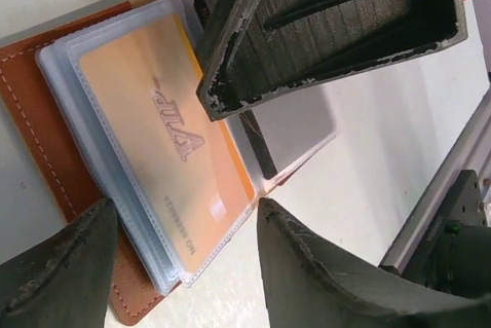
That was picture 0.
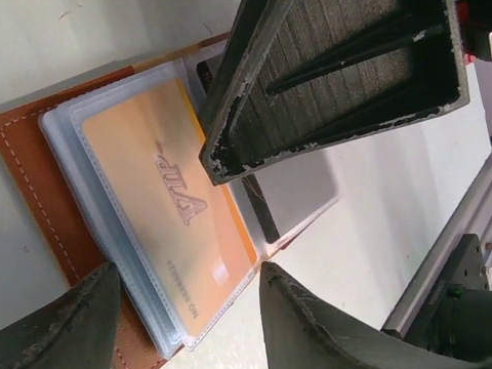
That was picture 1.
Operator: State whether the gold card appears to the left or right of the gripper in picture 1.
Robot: left
